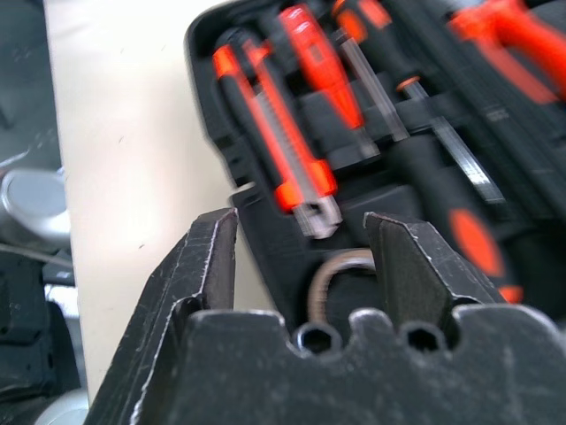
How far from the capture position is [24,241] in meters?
0.371

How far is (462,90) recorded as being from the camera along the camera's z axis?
7.65 inches

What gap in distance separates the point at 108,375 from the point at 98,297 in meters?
0.139

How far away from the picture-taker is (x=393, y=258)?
91 mm

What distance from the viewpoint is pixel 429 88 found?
0.662 ft

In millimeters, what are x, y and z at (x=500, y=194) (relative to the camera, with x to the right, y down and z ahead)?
(106, -8, 173)

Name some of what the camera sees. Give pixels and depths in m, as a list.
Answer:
- tape roll (331,270): 0.152 m

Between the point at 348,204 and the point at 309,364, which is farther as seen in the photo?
the point at 348,204

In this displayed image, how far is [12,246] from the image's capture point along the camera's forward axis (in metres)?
0.369

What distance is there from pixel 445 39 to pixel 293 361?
221 mm

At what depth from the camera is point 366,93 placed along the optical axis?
0.202 meters

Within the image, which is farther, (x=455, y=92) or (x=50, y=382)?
(x=50, y=382)

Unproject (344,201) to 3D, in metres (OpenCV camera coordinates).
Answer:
(0.032, -0.005, 0.181)

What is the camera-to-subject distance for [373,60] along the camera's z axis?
21.6 cm

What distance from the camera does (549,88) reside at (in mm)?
198

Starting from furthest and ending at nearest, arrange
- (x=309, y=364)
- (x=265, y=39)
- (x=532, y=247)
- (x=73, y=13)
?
(x=73, y=13) > (x=265, y=39) > (x=532, y=247) > (x=309, y=364)

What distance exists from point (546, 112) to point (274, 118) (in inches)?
5.56

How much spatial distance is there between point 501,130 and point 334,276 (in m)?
0.115
